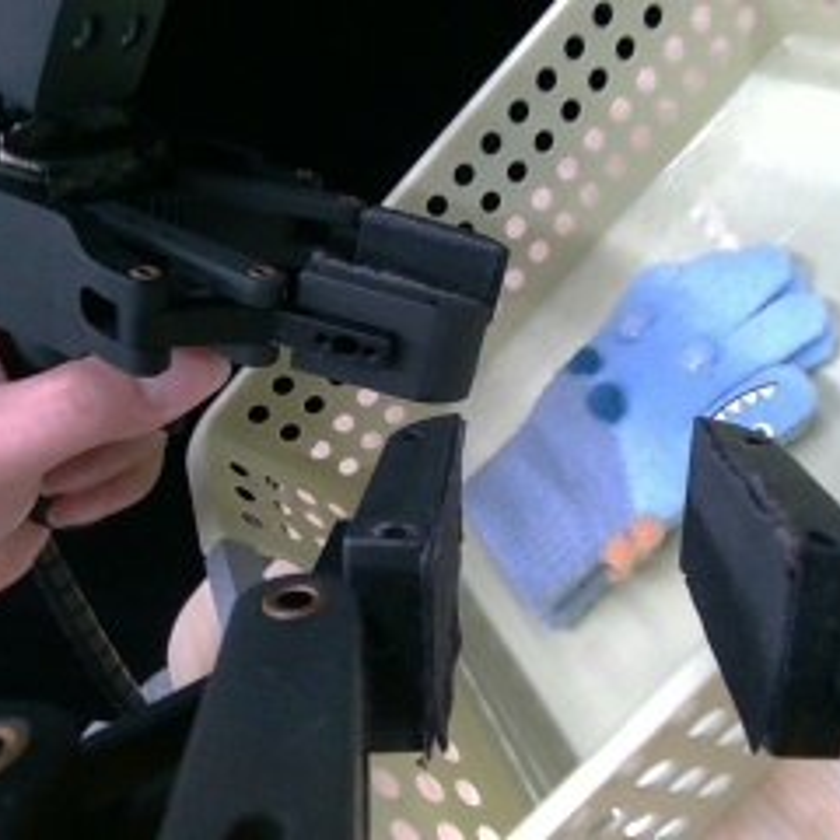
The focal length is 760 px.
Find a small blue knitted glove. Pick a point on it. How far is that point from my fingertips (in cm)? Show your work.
Where the fingertips would meet: pixel (559, 464), depth ≈ 11.2 cm
Small blue knitted glove: pixel (715, 337), depth ≈ 23.9 cm
Ahead = object depth − fingertip depth = 23.9 − 11.2 = 12.7 cm
Right of the fingertips ≈ 5.9 cm
Down from the fingertips ≈ -3.2 cm
Distance = √(ahead² + right² + down²) = √(12.7² + 5.9² + (-3.2)²) = 14.4 cm
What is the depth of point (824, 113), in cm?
27.8
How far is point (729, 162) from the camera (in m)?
0.296
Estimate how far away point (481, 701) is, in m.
0.249
